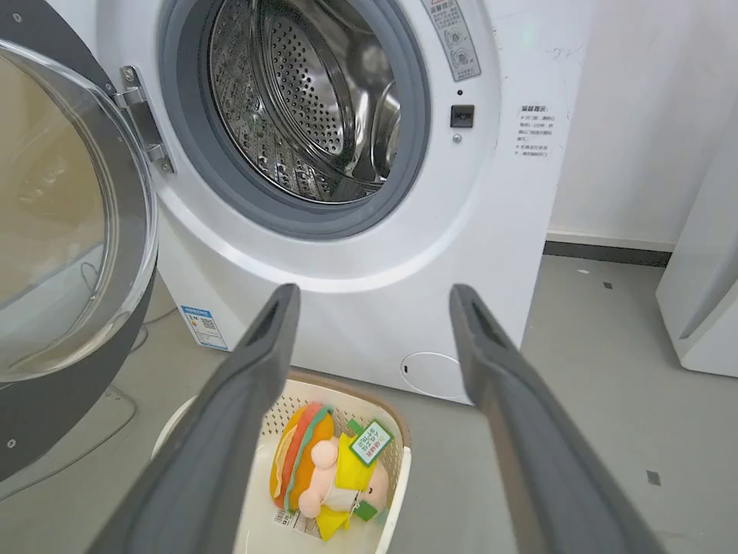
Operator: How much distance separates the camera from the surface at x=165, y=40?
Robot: about 42.4 cm
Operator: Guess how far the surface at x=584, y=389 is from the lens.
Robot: about 66.3 cm
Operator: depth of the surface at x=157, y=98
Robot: about 47.7 cm
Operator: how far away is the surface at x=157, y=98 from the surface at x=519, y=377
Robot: about 55.9 cm
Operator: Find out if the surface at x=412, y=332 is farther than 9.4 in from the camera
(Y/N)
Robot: Y
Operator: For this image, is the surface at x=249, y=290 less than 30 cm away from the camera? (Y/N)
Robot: N
